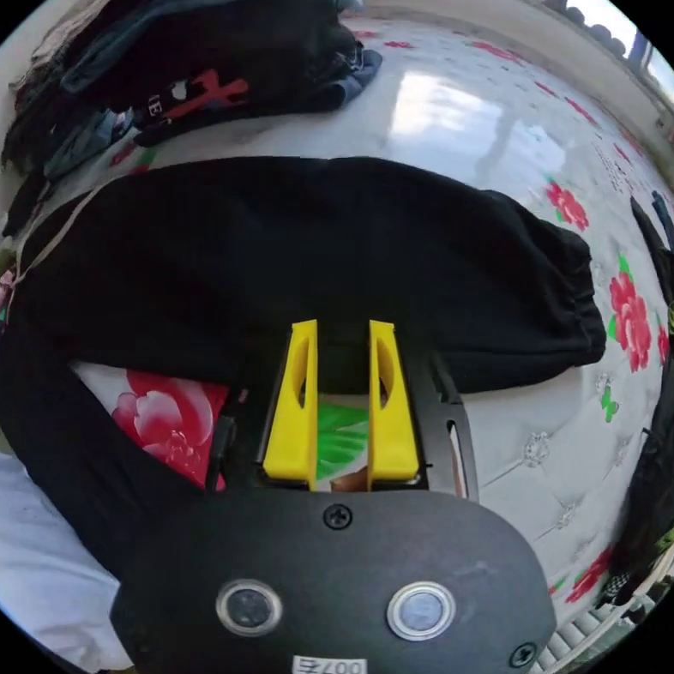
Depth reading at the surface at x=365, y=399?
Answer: 18.6 cm.
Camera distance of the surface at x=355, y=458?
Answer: 17.7 cm.
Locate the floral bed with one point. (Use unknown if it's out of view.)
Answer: x=516, y=442
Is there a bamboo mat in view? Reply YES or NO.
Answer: NO.
